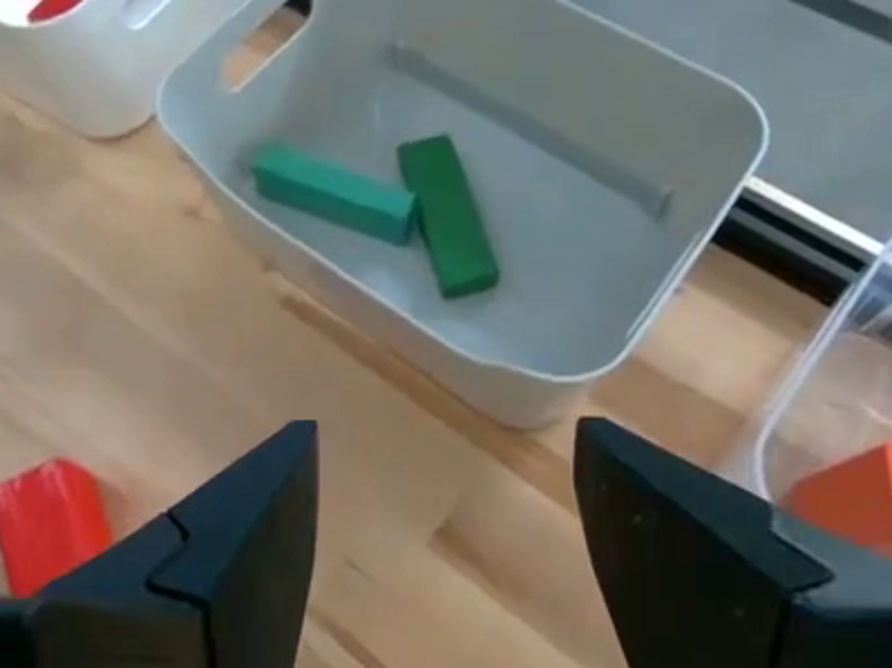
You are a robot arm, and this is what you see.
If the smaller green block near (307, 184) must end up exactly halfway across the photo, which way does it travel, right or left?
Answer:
Right.
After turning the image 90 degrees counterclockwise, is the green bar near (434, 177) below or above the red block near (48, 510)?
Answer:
Above.
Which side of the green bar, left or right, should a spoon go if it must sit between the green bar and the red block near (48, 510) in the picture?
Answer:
Left.
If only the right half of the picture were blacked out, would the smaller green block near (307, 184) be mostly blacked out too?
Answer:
No.
